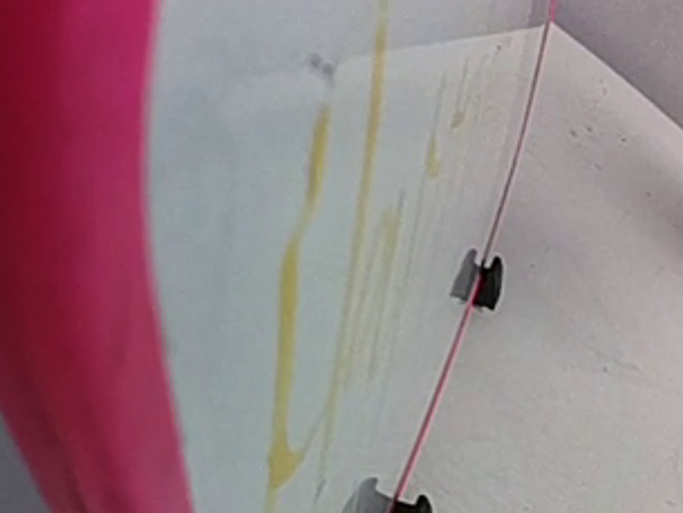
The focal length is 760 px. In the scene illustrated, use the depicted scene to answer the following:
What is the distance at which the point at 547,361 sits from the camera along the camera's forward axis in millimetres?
432

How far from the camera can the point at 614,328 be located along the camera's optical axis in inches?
18.84

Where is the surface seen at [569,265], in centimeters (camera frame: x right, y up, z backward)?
(15.2, -0.4, -49.3)

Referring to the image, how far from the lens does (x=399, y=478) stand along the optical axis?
0.351 metres

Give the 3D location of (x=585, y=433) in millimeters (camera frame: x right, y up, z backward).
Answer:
(142, -97, -415)

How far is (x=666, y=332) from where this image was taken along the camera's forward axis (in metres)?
0.504

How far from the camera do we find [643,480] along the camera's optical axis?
1.365 ft

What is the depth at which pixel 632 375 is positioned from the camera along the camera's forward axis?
461mm

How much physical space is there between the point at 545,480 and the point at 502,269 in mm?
122

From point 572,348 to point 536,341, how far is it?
29 mm

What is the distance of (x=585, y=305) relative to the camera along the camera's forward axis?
47.8 cm

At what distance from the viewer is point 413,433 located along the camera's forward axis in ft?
1.215

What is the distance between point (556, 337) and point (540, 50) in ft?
1.001

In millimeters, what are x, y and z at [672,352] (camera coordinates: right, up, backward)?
(232, -62, -496)

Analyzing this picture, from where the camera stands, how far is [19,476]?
270mm
